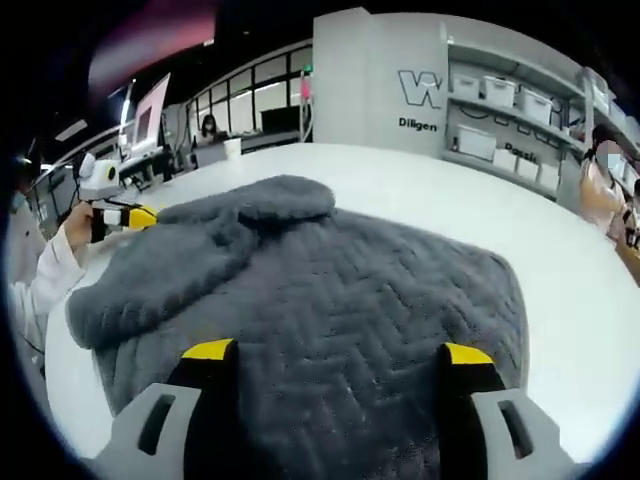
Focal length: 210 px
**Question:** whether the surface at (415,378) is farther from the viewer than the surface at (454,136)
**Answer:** No

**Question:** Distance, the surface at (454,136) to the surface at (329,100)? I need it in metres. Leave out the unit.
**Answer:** 1.60

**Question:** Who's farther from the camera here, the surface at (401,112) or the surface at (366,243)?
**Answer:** surface at (401,112)

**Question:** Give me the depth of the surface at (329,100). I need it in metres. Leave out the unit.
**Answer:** 2.25

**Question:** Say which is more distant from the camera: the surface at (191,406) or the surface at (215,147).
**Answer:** surface at (215,147)

